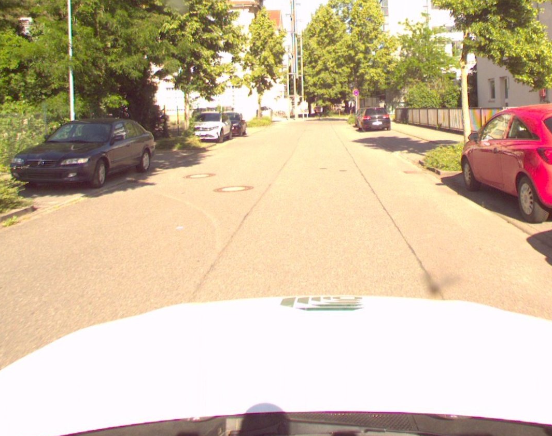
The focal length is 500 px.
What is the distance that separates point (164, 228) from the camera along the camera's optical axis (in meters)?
6.91

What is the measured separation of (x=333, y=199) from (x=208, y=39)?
15.1 meters

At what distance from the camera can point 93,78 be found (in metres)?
19.8

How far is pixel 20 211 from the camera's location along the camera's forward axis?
8.32m

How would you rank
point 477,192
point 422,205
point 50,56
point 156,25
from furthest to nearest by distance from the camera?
point 50,56
point 156,25
point 477,192
point 422,205

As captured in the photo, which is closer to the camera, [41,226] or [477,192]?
[41,226]

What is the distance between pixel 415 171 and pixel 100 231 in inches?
283

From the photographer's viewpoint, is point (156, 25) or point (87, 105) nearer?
point (156, 25)

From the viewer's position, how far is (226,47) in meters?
23.0

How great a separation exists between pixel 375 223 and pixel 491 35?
271 inches

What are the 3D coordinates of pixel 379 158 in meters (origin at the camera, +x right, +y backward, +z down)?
(3.01, -14.29, -1.67)

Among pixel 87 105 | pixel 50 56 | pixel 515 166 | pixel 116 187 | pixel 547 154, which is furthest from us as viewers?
pixel 50 56

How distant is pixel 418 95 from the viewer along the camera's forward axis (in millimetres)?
34550

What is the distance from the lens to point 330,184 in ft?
32.5

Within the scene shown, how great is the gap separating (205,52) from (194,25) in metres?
1.27

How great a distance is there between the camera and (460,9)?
1062cm

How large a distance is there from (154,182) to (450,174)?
6445 mm

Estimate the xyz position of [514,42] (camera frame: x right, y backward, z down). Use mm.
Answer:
(5453, -10541, -3860)

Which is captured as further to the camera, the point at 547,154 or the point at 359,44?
the point at 359,44

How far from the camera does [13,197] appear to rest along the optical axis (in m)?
8.36

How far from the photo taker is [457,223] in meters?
6.60

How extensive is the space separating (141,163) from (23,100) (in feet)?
29.5

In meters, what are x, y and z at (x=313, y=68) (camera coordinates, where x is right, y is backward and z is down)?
(5.01, -65.03, -19.72)
